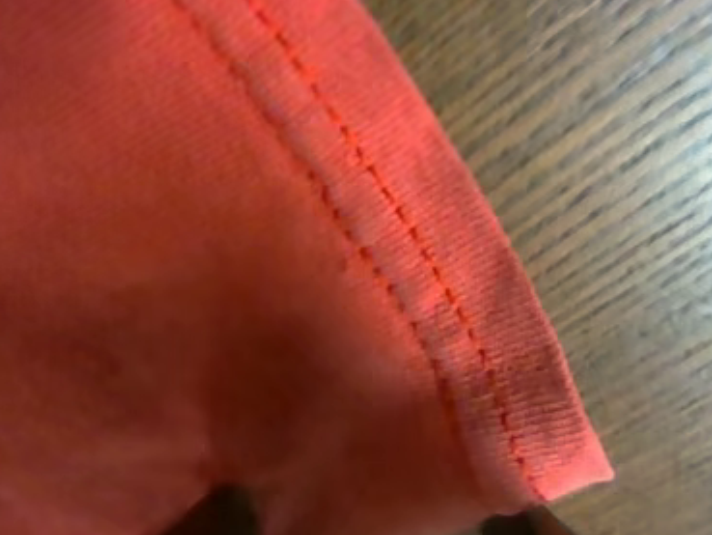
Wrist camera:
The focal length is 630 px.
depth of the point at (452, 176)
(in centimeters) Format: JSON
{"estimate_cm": 7}
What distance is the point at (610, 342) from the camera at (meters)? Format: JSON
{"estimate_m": 0.08}
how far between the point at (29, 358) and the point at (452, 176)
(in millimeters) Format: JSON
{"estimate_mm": 61}
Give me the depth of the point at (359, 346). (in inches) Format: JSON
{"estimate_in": 3}
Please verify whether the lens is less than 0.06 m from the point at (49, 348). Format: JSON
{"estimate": false}
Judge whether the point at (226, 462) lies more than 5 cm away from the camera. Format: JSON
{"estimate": true}
